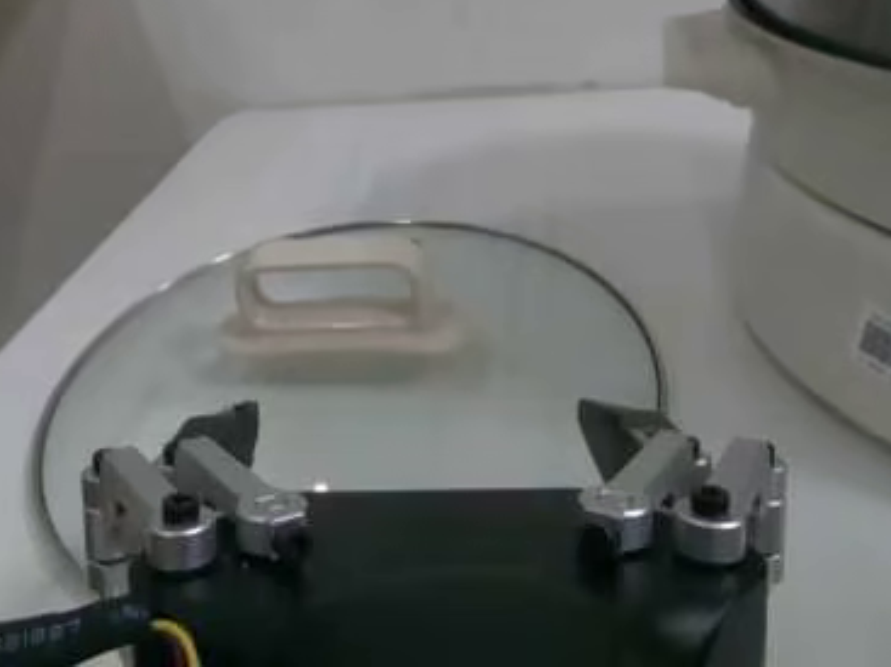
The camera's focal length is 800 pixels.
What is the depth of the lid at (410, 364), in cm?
37.8
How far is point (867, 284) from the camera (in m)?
0.27
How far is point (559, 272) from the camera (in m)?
0.43
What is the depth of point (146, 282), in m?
0.48
